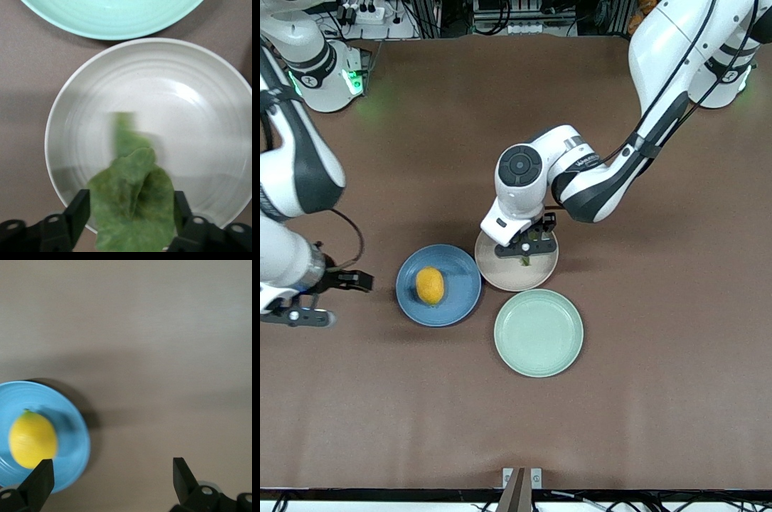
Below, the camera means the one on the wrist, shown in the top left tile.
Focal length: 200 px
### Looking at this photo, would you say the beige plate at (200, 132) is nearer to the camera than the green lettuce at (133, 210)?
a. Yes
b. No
b. No

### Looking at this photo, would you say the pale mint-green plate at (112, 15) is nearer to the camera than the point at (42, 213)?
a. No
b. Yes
b. Yes

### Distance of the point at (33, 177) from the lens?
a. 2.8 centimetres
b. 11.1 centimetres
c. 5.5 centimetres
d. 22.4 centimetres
d. 22.4 centimetres

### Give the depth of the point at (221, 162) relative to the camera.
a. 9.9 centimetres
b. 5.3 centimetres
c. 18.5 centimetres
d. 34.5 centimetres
c. 18.5 centimetres

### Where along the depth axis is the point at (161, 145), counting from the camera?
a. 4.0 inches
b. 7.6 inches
b. 7.6 inches

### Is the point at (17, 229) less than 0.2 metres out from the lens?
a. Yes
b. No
a. Yes

